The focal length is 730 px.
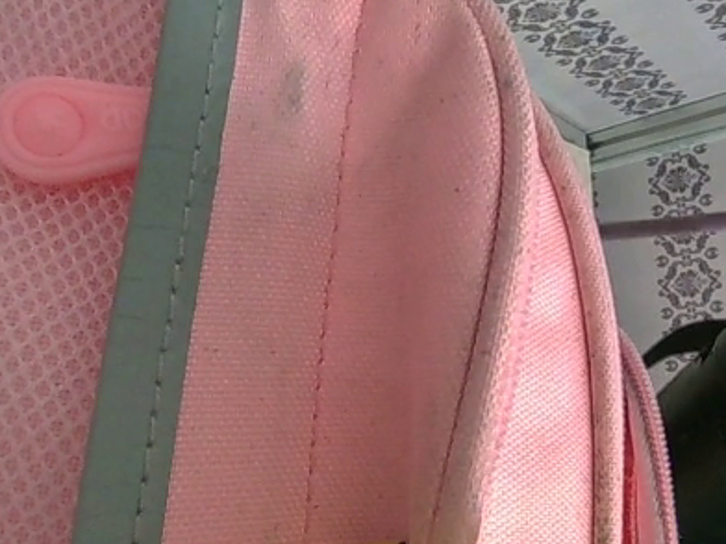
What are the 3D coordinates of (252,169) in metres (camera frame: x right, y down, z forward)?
(-0.015, -0.014, 0.105)

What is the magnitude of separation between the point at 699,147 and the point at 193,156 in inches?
31.92

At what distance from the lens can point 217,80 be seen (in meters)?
0.10

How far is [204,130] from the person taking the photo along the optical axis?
0.333 feet

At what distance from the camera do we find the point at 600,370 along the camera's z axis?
0.357ft

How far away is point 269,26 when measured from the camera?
0.357 ft

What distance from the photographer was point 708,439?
0.609 ft

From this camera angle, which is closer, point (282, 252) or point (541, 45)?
point (282, 252)

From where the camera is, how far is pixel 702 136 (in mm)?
786

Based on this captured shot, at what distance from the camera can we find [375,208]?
0.356 ft

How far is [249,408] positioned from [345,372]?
1.4 centimetres

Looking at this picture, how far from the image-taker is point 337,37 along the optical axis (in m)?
0.11

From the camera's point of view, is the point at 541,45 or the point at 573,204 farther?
the point at 541,45

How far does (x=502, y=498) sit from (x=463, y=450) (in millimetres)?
20

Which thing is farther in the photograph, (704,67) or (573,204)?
(704,67)

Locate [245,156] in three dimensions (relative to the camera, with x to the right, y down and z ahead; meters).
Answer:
(-0.016, -0.016, 0.105)

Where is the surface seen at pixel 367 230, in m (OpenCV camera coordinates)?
(0.001, -0.006, 0.108)

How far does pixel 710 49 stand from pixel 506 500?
27.26 inches

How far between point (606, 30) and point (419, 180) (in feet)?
2.00

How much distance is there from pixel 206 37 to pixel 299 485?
0.206 feet

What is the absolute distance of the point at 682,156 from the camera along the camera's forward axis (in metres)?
0.81
